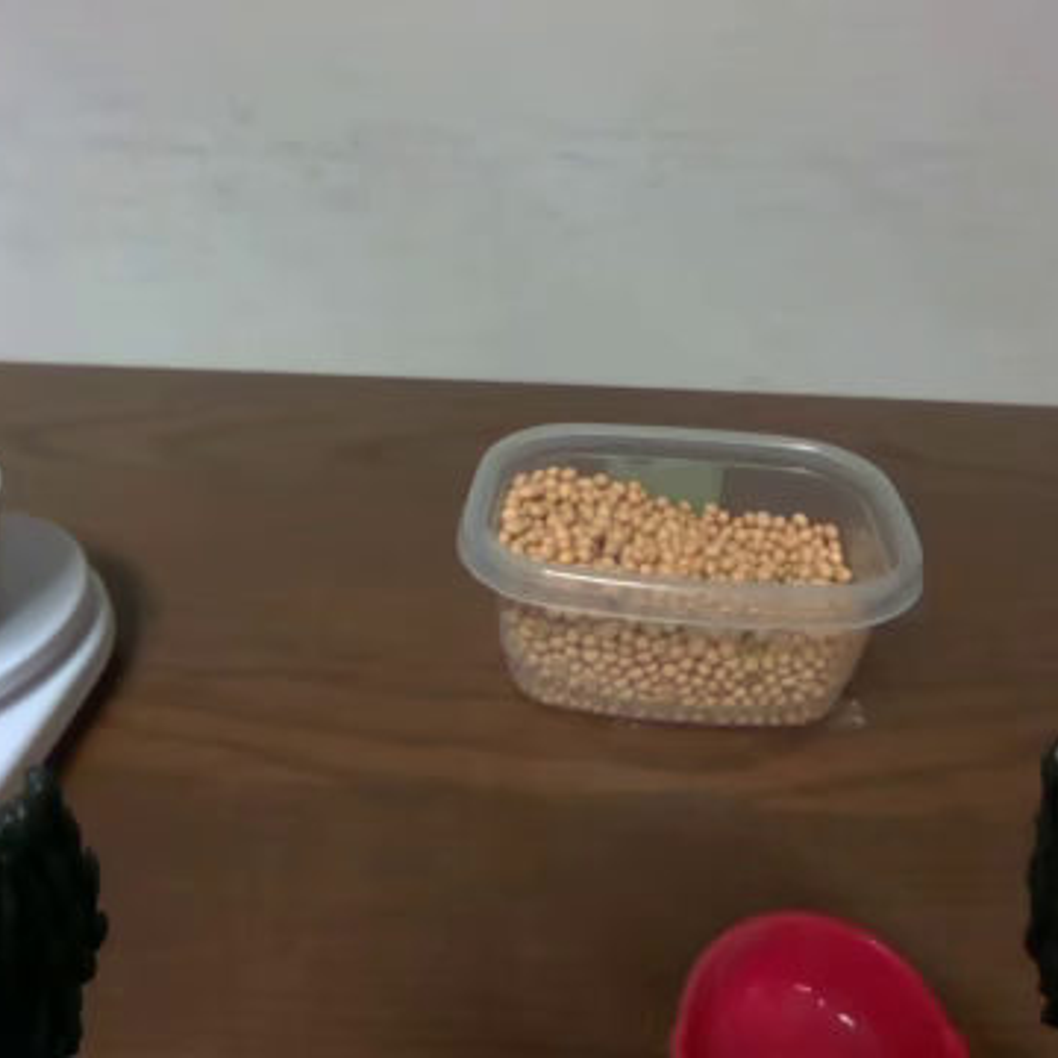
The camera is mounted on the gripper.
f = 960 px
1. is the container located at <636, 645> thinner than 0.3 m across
Yep.
